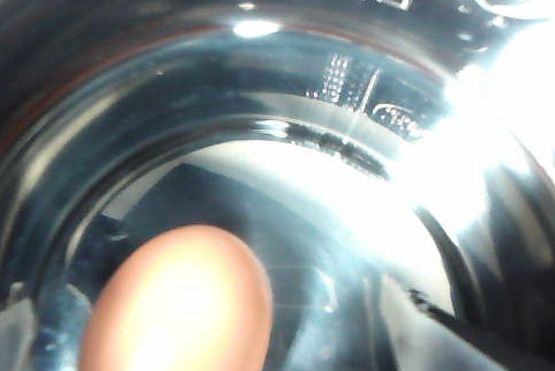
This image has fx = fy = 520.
### If the wrist turned the camera toward the brown egg located at 175,344, would it be turning left or right?
1. right
2. left
2.

### To find the brown egg located at 175,344 in a copy of this photo flipped top-to-bottom, should you look on the left or right?
1. right
2. left
2.

### Pulling the shiny pot located at 179,73 toward the side edge of the photo it's farthest from: right or left?
1. left
2. right
2.

